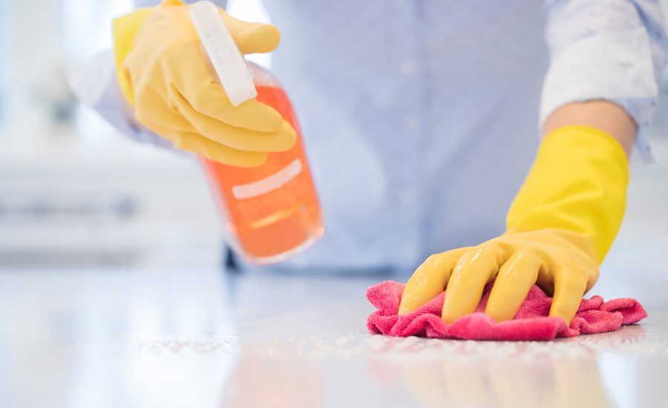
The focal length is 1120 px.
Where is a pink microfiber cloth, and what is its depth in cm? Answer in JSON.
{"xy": [491, 329], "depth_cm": 81.2}
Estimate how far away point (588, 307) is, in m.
0.89
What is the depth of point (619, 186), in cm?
103.9
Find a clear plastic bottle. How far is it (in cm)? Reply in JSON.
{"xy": [268, 193], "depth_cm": 103.7}
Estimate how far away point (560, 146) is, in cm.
105.4
